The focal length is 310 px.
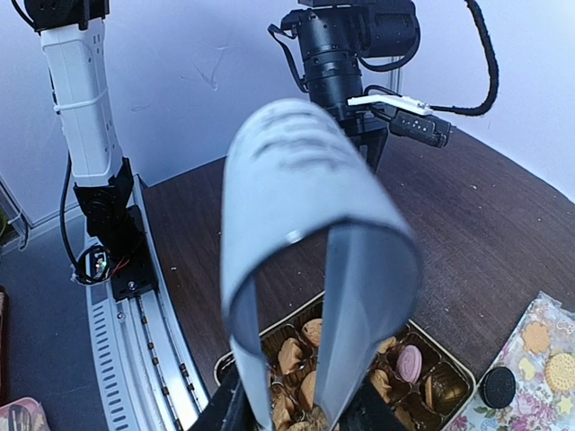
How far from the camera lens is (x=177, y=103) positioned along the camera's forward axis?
0.556m

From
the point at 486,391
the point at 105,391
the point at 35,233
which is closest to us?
the point at 486,391

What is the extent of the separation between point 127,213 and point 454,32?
76.9 centimetres

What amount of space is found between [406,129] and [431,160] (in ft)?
1.159

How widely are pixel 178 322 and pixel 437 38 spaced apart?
2.624 feet

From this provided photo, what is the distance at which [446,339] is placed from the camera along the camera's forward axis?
299mm

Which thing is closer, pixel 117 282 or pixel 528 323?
pixel 528 323

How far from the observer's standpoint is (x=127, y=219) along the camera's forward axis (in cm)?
40.0

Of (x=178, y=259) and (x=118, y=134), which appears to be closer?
(x=178, y=259)

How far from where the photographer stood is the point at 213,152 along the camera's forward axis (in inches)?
25.82

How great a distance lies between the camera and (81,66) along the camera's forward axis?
23.1cm

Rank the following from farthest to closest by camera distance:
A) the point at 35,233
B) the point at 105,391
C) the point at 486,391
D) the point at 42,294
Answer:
the point at 35,233 → the point at 42,294 → the point at 105,391 → the point at 486,391

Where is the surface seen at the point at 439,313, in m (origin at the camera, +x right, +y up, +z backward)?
(0.179, -0.121, -0.326)

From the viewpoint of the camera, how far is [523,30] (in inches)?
16.08

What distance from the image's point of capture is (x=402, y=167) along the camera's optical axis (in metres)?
0.545

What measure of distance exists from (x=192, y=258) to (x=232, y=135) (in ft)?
1.093

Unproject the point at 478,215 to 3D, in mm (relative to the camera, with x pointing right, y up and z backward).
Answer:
(307, -3, -438)

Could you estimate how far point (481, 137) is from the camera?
24.83 inches

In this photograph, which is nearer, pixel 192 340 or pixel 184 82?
pixel 192 340

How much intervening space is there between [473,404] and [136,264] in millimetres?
468

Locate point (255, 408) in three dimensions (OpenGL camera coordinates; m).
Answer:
(-0.009, -0.050, -0.067)

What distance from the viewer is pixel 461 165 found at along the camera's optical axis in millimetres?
539
